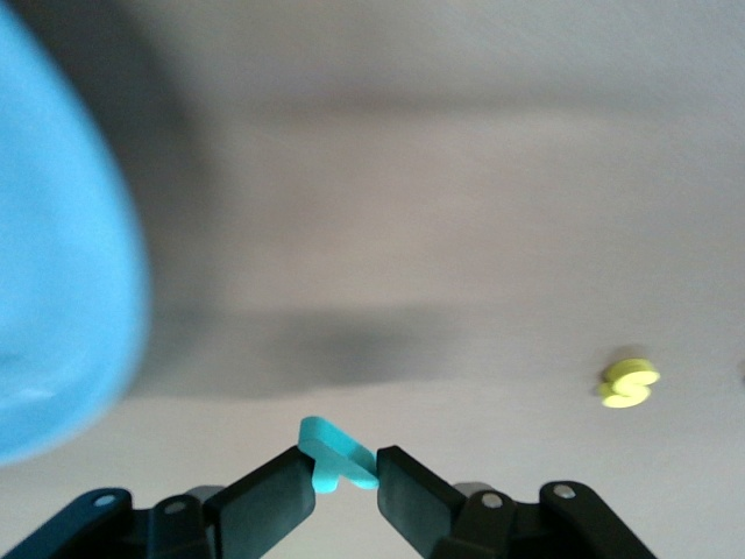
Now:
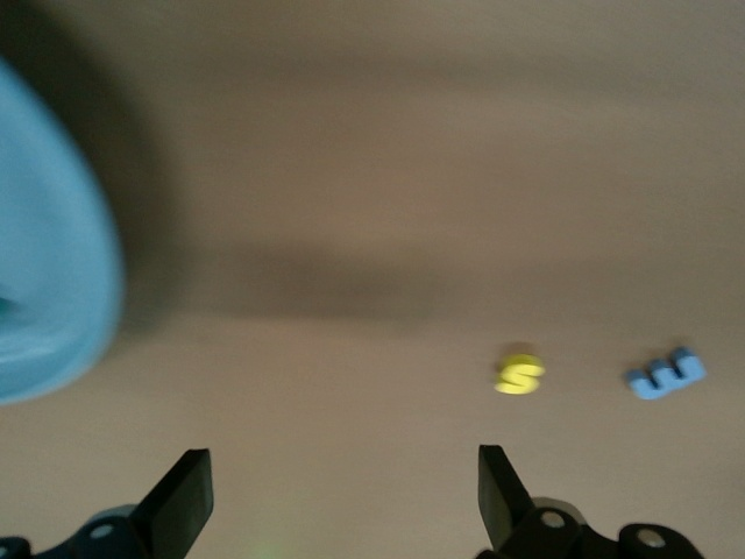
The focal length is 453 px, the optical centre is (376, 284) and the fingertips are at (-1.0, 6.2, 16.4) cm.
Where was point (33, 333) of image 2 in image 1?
[22, 370]
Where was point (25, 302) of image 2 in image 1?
[11, 329]
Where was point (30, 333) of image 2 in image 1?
[19, 371]
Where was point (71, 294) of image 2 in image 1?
[77, 315]
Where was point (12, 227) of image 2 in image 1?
out of view
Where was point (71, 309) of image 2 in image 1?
[78, 335]
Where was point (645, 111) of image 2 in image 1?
out of view
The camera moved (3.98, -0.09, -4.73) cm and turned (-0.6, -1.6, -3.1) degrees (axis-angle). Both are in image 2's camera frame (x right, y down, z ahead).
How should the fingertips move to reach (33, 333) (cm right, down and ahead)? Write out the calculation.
Same point in image 1: (22, 370)
Lens distortion: small
Corrected for the turn = (22, 370) rotated by (0.6, 1.6, 3.1) degrees = (39, 345)
Parallax in y = 345 − 333 = 12 px
Pixels from centre = 345 − 284 = 61 px
Depth = (focal length × move down − pixels from centre × move ahead) ÷ parallax = (453 × (-0.09) − 61 × (-4.73)) ÷ 12 = (-40.77 − (-288.53)) ÷ 12 = 247.76 ÷ 12 = 20.6 cm
Right of the camera ≈ -15.8 cm
Down from the camera ≈ 2.3 cm
Offset = (right, down, depth) − fingertips = (-15.8, 2.3, 20.6) − (-1.0, 6.2, 16.4) = (-14.8, -3.9, 4.2) cm
Would closing now pinch that exact spot? no
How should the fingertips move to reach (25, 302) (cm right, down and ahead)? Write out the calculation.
Same point in image 1: (11, 329)
Lens distortion: small
Corrected for the turn = (11, 329) rotated by (0.6, 1.6, 3.1) degrees = (30, 304)
Parallax in x = 30 − 25 = 5 px, too small to triangulate
Depth ≈ 20.1 cm
Right of the camera ≈ -15.8 cm
Down from the camera ≈ 0.8 cm
Offset = (right, down, depth) − fingertips = (-15.8, 0.8, 20.1) − (-1.0, 6.2, 16.4) = (-14.8, -5.4, 3.7) cm
Would closing now pinch that exact spot? no
